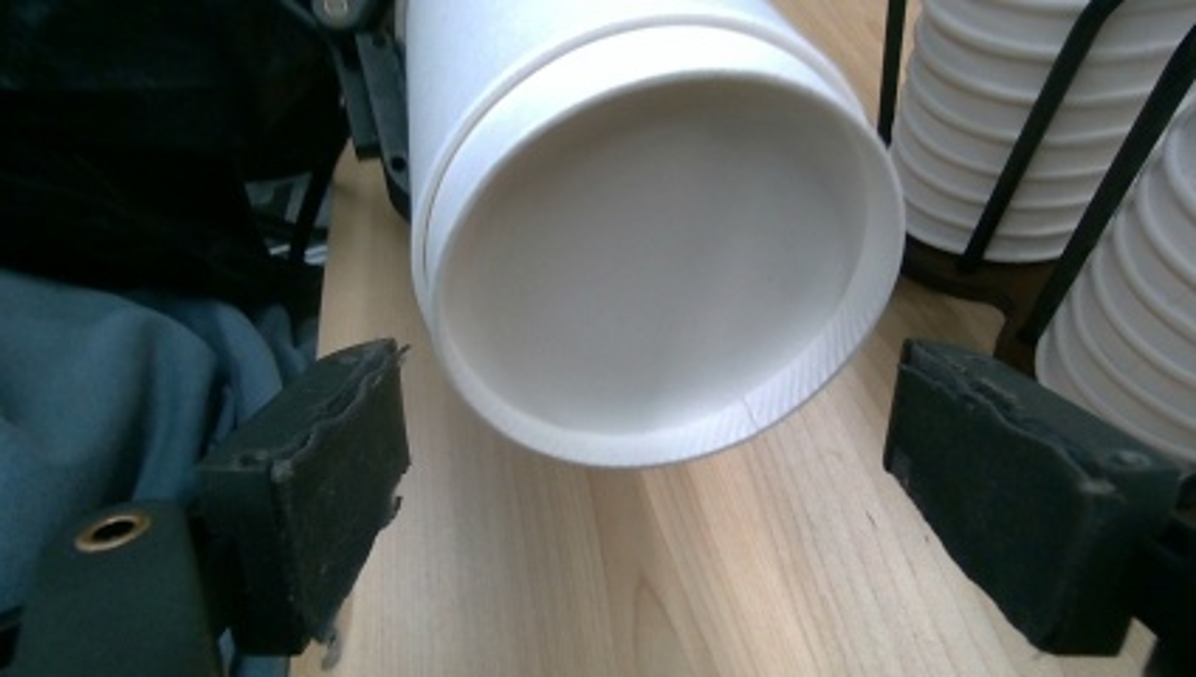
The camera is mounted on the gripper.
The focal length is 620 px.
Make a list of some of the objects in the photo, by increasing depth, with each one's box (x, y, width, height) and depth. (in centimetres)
white paper cup: [406, 0, 497, 465], 9.3 cm
blue-gray cloth: [0, 268, 316, 341], 22.5 cm
black wire cup holder: [877, 0, 319, 375], 23.2 cm

